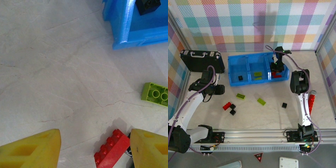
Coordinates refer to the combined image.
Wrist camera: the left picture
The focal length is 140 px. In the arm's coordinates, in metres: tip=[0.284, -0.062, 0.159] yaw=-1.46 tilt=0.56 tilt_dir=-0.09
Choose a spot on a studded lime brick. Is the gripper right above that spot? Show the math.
Studded lime brick: pixel (162, 96)
Where the gripper would land: (84, 113)
Offset right in the picture ≈ 0.135 m
Offset up in the picture ≈ 0.027 m
Picture right, in the arm's axes = (cos(yaw), sin(yaw)) = (cos(-1.46), sin(-1.46)) = (0.111, -0.994)
Picture up, in the arm's axes = (-sin(yaw), cos(yaw)) = (0.994, 0.111)
Move = offset right · picture right + offset up · picture up = 0.135 · (0.111, -0.994) + 0.027 · (0.994, 0.111) = (0.042, -0.131) m
New position = tip + move = (0.284, -0.062) + (0.042, -0.131) = (0.326, -0.193) m
Distance to move = √(0.042² + (-0.131)²) = 0.138 m
Lined up (within 0.02 m)? 0.138 ≥ 0.02, so no
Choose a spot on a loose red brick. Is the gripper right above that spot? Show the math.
Loose red brick: pixel (112, 148)
Where the gripper would land: (84, 113)
Offset right in the picture ≈ 0.040 m
Offset up in the picture ≈ -0.050 m
Picture right, in the arm's axes = (cos(yaw), sin(yaw)) = (cos(-1.46), sin(-1.46)) = (0.111, -0.994)
Picture up, in the arm's axes = (-sin(yaw), cos(yaw)) = (0.994, 0.111)
Move = offset right · picture right + offset up · picture up = 0.040 · (0.111, -0.994) + (-0.050) · (0.994, 0.111) = (-0.045, -0.045) m
New position = tip + move = (0.284, -0.062) + (-0.045, -0.045) = (0.239, -0.107) m
Distance to move = √((-0.045)² + (-0.045)²) = 0.064 m
Lined up (within 0.02 m)? 0.064 ≥ 0.02, so no
